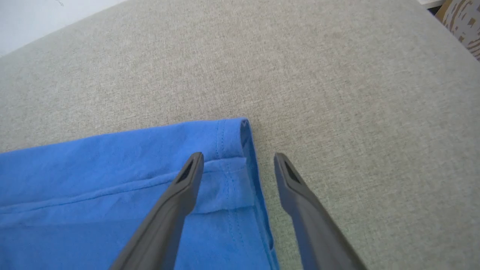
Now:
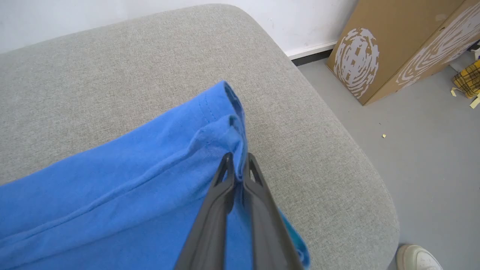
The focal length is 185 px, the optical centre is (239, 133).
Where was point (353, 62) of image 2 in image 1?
[472, 21]
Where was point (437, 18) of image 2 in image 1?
out of view
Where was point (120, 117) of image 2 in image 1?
[233, 58]
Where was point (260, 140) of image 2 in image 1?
[404, 89]
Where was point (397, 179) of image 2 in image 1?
out of view
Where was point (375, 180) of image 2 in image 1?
out of view
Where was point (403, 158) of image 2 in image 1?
out of view
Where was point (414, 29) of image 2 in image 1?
out of view
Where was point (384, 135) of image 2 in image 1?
out of view
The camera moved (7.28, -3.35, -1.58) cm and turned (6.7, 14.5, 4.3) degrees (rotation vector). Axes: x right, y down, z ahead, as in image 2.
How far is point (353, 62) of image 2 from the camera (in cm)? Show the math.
Match in image 1: (472, 21)
Lens distortion: too large to triangulate
Depth by eye ≈ 63.7 cm
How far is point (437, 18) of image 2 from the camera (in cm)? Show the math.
Match in image 1: out of view, so can't triangulate
Depth by eye ≈ 39.4 cm
